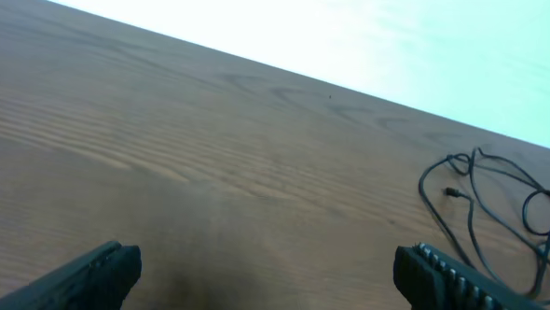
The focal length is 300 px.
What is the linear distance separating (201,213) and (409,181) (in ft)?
0.999

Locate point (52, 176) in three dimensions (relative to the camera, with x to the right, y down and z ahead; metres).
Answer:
(-0.207, 0.020, 0.276)

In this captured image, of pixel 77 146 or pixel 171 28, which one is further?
pixel 171 28

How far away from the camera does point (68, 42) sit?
449 mm

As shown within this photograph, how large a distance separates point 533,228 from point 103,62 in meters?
0.677

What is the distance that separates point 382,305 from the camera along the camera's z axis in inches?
11.00

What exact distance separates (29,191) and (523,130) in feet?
3.012

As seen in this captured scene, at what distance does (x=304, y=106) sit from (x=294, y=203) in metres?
0.220

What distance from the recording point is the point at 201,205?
0.302 meters

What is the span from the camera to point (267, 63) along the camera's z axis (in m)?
0.599

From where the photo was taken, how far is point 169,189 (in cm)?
30.4

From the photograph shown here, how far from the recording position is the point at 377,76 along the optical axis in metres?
0.620

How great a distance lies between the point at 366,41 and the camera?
1.884 ft

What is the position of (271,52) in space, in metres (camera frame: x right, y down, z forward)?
(-0.007, -0.197, 0.585)

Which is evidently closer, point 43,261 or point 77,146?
point 43,261

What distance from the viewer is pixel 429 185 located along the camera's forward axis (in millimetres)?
449

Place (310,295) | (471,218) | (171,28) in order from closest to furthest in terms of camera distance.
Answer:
1. (310,295)
2. (471,218)
3. (171,28)

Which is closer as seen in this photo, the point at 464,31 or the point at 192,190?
the point at 192,190

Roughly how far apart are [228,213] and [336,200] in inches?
5.36

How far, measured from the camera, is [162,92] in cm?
42.4

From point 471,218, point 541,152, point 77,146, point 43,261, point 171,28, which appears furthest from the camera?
point 541,152

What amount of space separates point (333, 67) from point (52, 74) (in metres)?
0.467

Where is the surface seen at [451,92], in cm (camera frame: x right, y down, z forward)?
(37.5, -13.2, 64.5)
